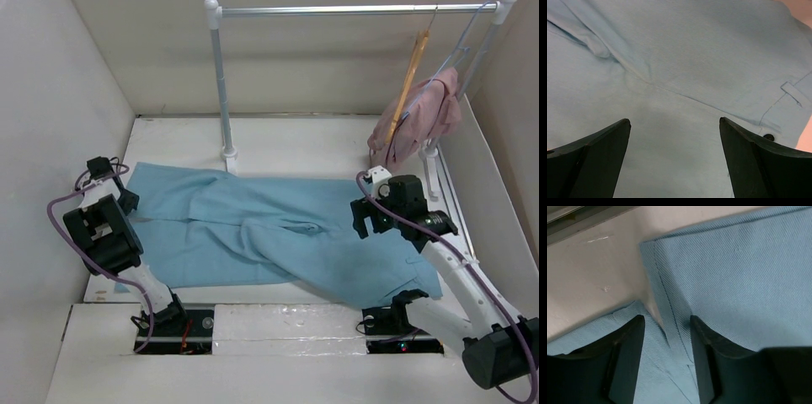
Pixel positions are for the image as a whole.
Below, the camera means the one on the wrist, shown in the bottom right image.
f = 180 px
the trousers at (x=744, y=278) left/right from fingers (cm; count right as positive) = +6.9
